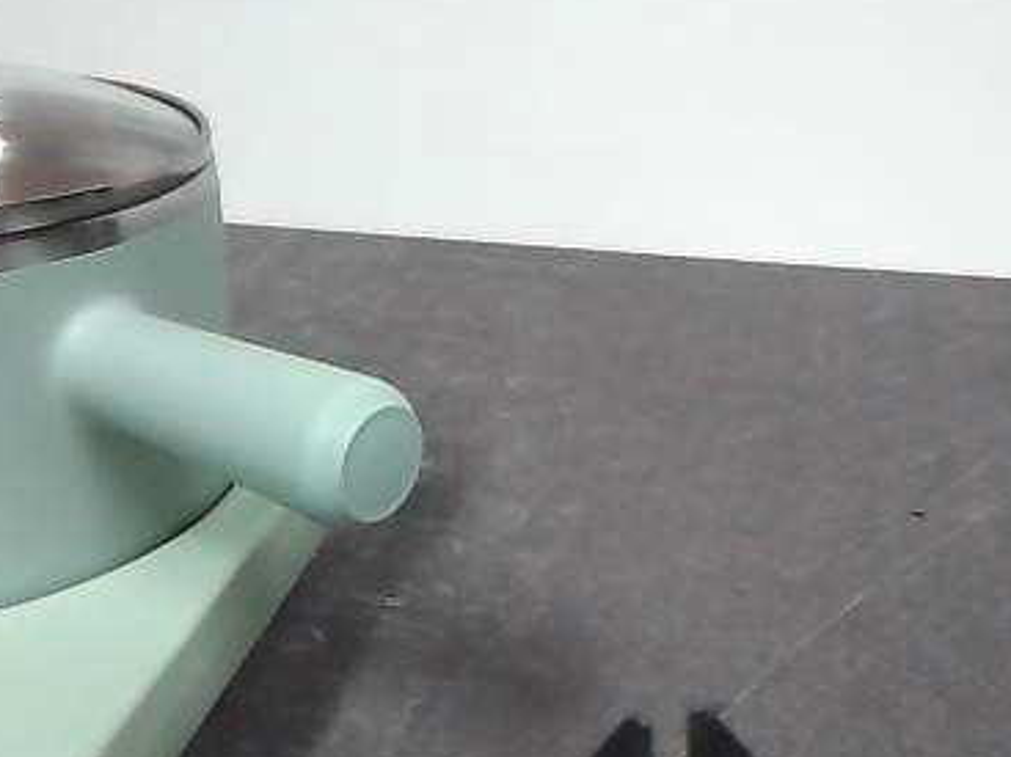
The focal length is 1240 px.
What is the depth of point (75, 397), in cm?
28.0
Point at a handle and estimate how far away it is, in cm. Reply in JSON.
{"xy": [315, 436], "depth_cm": 24.1}
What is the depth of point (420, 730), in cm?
34.4
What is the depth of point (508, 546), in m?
0.433
